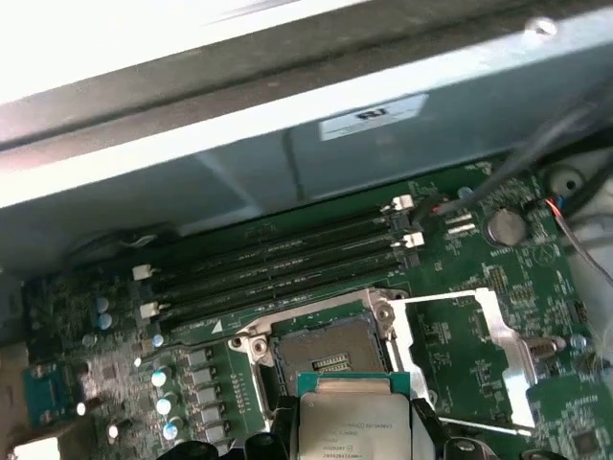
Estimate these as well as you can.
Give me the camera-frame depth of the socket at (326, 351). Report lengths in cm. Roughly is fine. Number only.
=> 21
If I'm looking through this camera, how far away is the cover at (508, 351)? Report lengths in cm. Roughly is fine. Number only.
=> 15
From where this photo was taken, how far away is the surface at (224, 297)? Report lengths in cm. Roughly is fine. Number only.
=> 21
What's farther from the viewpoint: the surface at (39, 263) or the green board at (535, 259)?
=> green board at (535, 259)
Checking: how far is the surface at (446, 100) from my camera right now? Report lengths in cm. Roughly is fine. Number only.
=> 11
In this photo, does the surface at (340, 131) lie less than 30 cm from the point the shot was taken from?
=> Yes.
